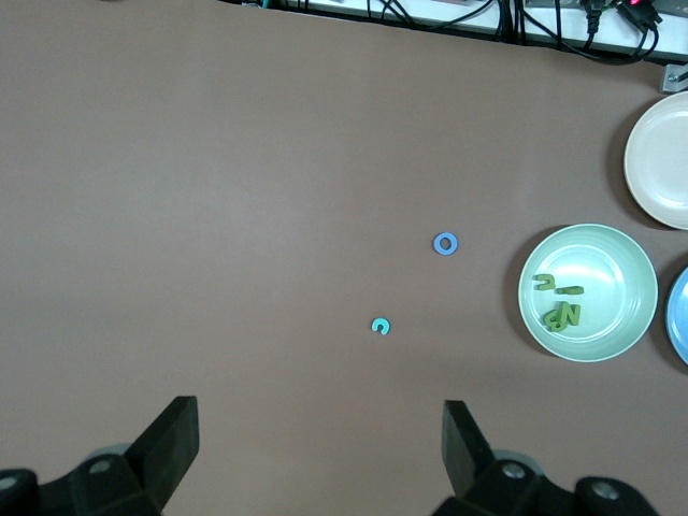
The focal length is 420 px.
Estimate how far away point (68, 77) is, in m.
0.62
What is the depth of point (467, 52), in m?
0.61
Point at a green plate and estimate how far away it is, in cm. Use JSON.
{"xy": [591, 257], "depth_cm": 60.7}
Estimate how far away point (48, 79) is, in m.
0.62
